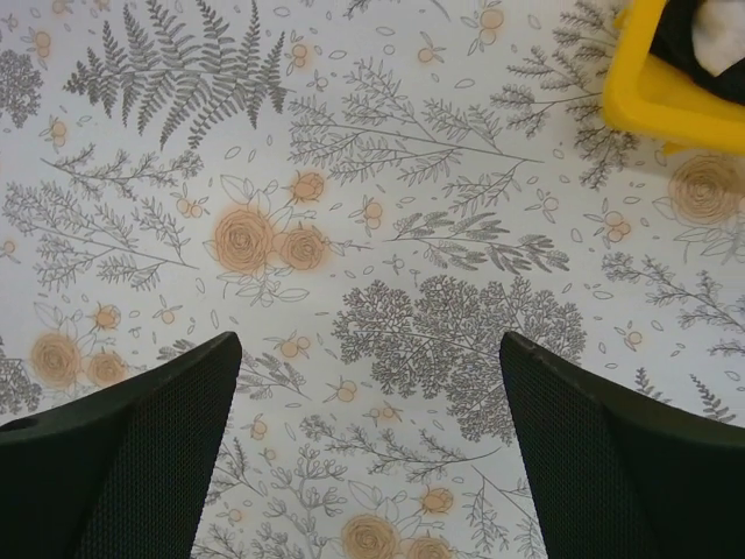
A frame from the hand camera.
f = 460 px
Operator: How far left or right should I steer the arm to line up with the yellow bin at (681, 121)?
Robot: Roughly 5 in to the right for the yellow bin at (681, 121).
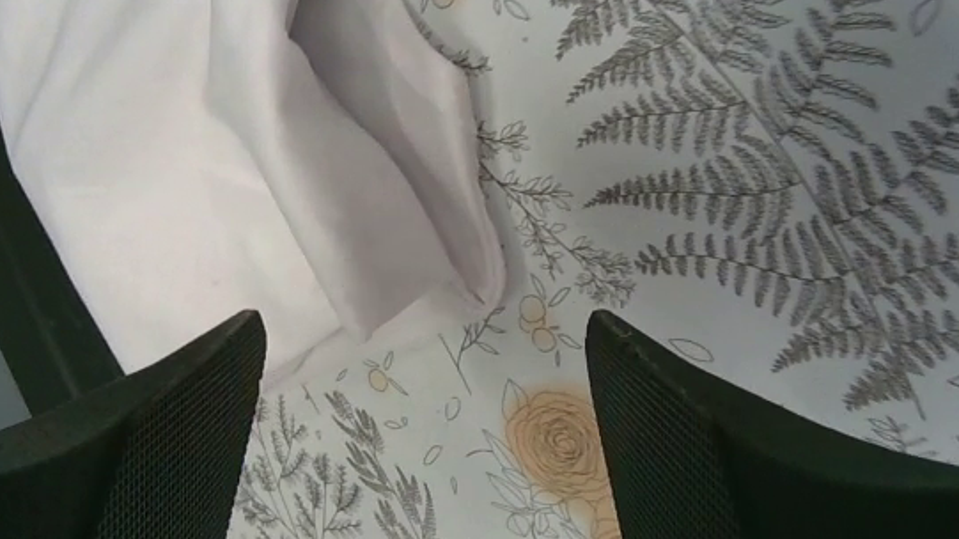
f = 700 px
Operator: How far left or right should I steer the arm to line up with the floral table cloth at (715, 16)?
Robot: Roughly 3 in to the right for the floral table cloth at (715, 16).
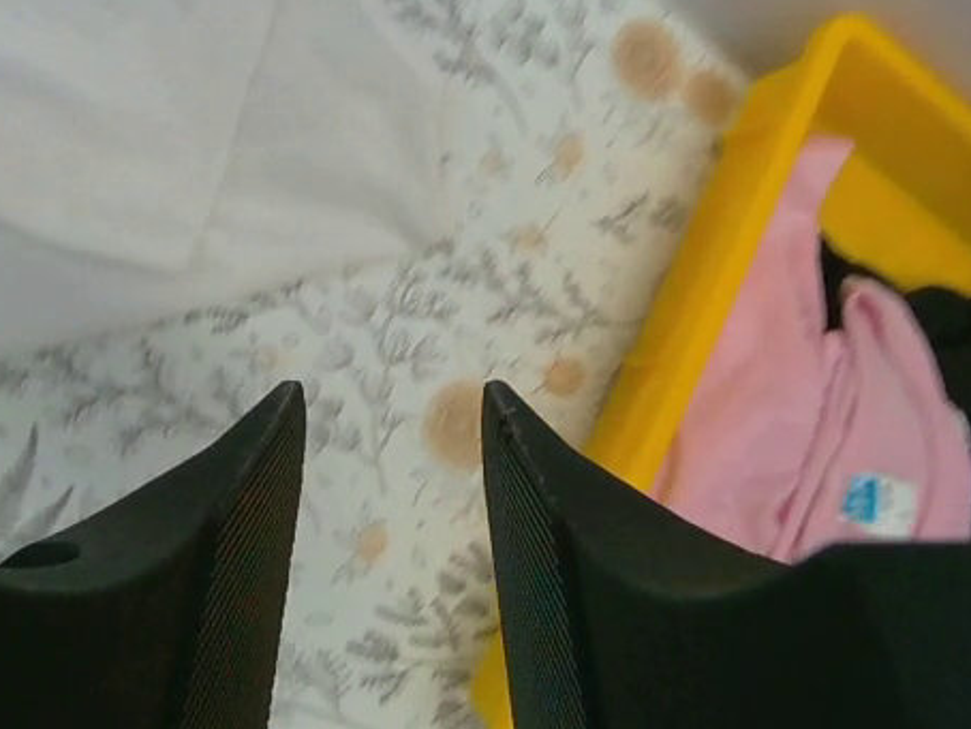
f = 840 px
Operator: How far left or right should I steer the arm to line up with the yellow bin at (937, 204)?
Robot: Roughly 12 in to the right for the yellow bin at (937, 204).
